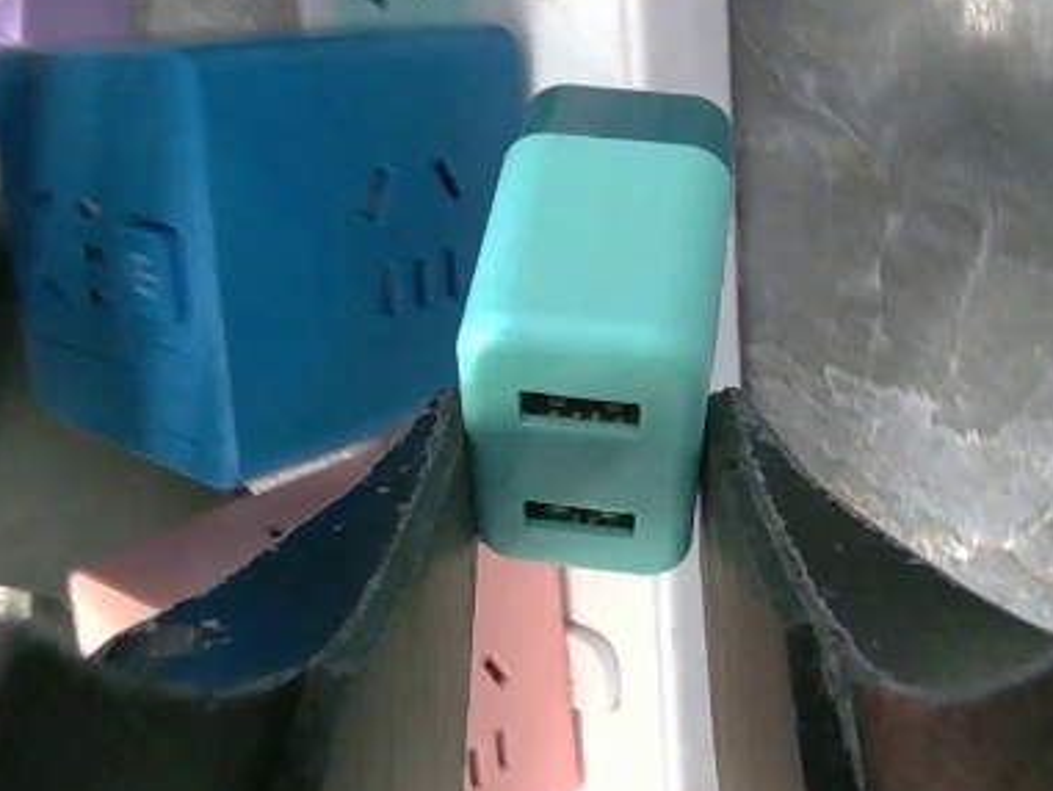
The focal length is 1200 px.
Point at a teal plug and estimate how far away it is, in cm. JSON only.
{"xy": [598, 272], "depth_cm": 12.3}
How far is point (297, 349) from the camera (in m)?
0.162
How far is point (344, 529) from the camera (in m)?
0.097
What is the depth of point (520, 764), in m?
0.204
